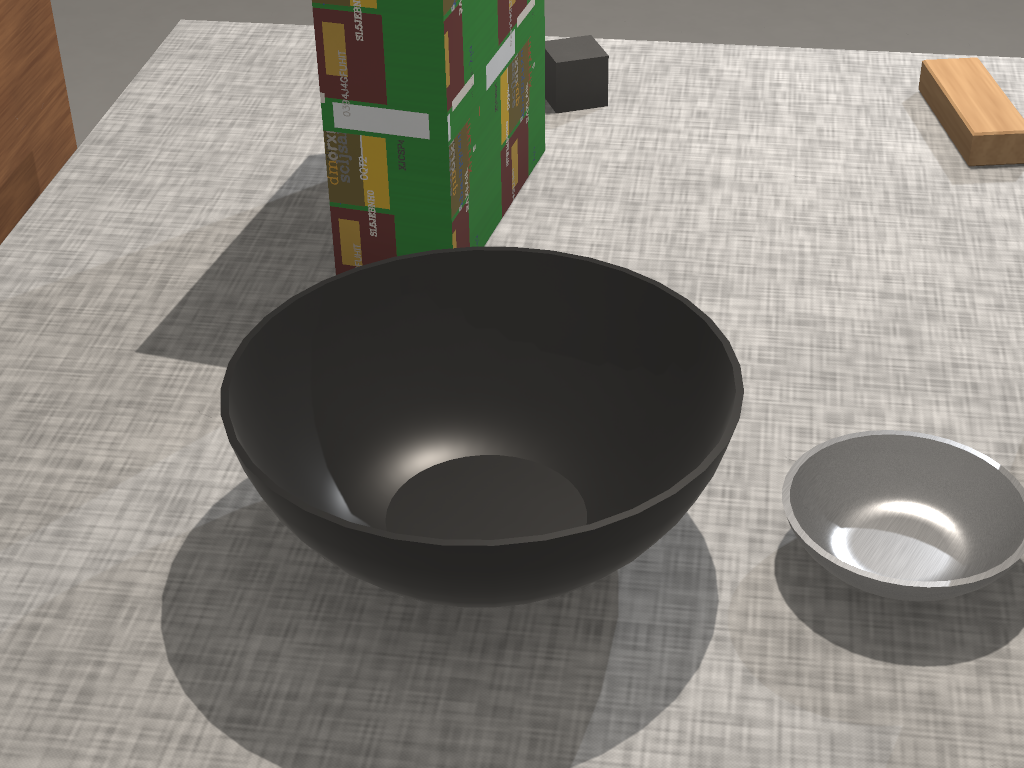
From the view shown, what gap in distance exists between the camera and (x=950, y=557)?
2.081ft

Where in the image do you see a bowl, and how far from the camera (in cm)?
(482, 420), 70.2 cm

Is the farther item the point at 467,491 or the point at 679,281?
the point at 679,281

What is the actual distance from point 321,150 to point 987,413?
0.406m

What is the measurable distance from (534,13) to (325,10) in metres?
0.157

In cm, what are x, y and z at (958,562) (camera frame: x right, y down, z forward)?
(17.0, 6.8, 63.2)

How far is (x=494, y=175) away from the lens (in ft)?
2.750

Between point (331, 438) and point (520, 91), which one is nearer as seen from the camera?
point (331, 438)

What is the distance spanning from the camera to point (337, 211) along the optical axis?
79.8 cm

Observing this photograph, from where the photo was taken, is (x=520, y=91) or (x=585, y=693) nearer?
(x=585, y=693)

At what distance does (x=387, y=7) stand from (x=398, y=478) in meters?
0.210

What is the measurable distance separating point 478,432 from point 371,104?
0.550 ft

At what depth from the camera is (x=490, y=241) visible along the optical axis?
0.846m

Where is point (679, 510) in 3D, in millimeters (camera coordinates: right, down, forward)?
(58, 44, 578)

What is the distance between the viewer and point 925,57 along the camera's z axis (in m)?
1.025

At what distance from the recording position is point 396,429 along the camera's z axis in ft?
2.271

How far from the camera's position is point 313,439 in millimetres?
666

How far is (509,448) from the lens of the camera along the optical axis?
2.275 ft
